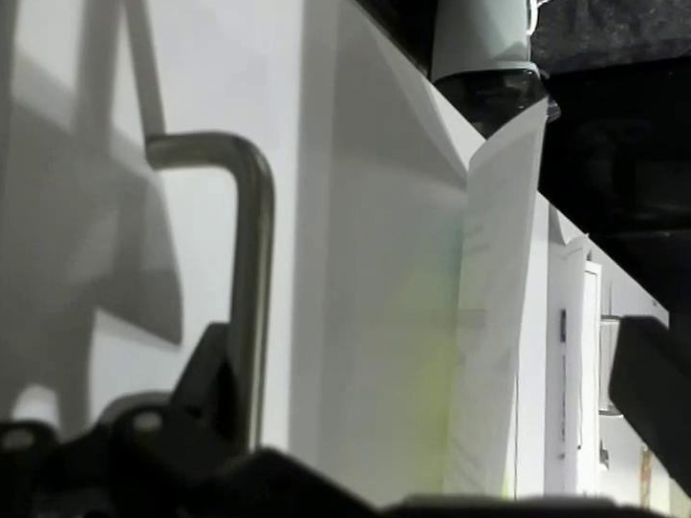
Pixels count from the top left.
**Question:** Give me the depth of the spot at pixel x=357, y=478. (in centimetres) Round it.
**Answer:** 26

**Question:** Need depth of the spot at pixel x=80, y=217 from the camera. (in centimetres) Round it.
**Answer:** 14

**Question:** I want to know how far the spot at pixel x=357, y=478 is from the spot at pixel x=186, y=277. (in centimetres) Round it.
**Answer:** 12

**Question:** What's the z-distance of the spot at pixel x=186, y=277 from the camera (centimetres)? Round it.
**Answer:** 17

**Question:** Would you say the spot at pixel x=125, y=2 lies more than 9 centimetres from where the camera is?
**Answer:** Yes.

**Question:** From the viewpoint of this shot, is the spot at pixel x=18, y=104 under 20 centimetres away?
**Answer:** Yes.

